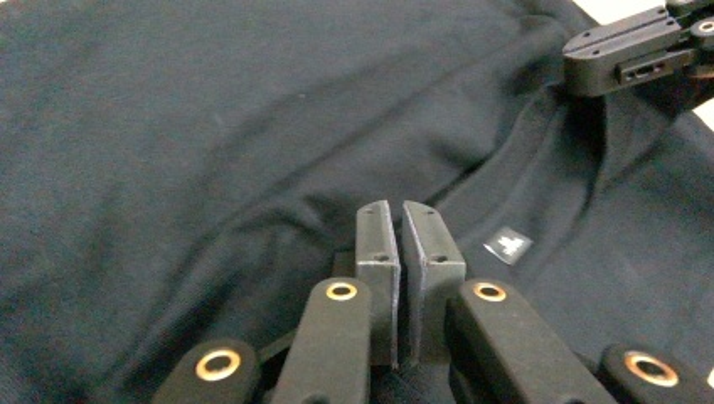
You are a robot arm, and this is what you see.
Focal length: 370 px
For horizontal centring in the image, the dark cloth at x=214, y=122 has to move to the right.
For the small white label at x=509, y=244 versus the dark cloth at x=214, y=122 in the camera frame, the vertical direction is down.
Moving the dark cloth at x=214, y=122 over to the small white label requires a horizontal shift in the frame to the right.
